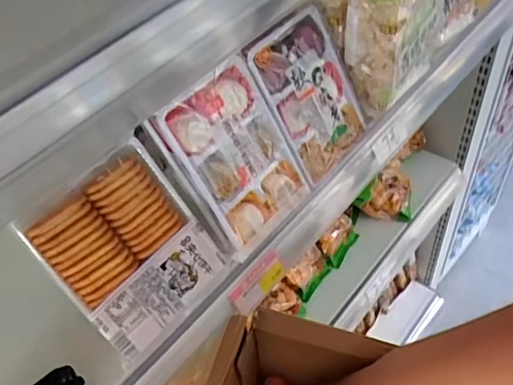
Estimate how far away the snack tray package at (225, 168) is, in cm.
52.6
